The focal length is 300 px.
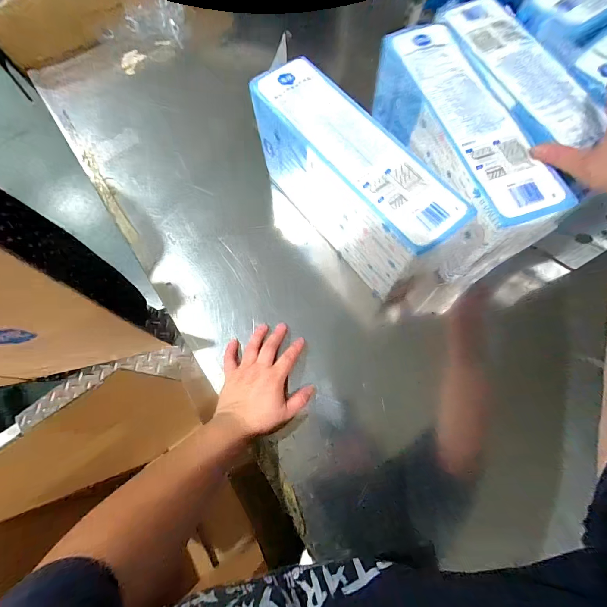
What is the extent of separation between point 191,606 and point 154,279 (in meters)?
0.406

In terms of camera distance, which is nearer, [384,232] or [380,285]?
[384,232]

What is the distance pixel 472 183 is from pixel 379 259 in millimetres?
130

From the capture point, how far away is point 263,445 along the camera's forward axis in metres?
0.395

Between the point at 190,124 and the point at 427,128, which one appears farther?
the point at 190,124

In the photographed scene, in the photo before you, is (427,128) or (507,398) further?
(507,398)

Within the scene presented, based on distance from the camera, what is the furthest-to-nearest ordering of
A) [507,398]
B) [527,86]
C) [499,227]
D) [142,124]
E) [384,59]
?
[142,124], [507,398], [384,59], [527,86], [499,227]

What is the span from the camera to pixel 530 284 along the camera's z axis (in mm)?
529

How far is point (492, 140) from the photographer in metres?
0.347

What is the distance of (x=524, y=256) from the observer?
51.8cm

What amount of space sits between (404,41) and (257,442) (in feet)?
1.866

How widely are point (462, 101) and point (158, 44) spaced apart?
26.79 inches

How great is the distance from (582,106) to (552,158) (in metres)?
0.077

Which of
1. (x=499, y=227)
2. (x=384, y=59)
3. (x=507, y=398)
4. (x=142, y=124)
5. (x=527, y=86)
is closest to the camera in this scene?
(x=499, y=227)

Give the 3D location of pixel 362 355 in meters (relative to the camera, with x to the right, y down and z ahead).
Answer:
(0.144, 0.125, 0.731)

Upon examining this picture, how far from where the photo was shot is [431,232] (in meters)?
0.313

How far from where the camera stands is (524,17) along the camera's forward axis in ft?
1.297

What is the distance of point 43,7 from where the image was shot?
600 millimetres

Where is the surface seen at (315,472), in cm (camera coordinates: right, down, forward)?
(1.6, 21.5, 38.3)

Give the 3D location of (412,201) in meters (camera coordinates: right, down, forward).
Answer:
(0.118, -0.110, 0.327)

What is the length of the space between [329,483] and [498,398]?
0.328 meters

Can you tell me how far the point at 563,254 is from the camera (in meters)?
0.448

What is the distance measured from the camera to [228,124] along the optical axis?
0.599 meters
